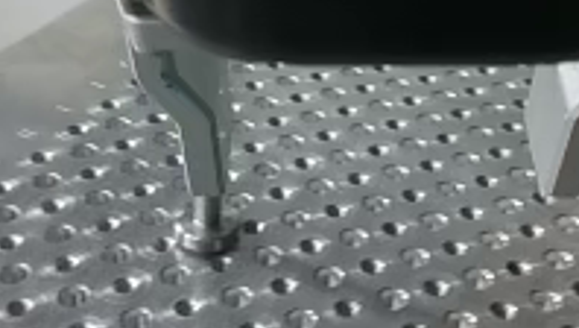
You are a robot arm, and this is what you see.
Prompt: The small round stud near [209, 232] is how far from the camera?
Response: 27.1cm.

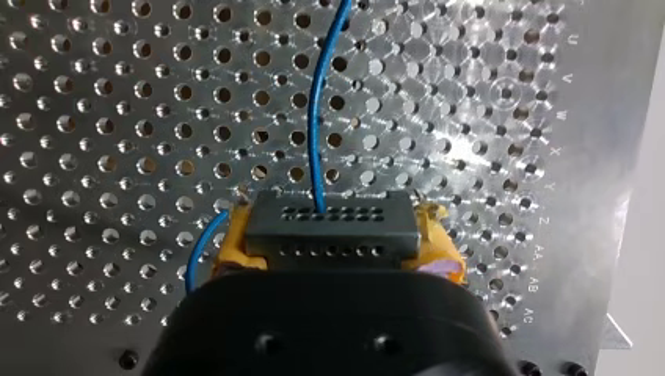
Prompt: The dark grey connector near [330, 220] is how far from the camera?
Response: 12.3cm.

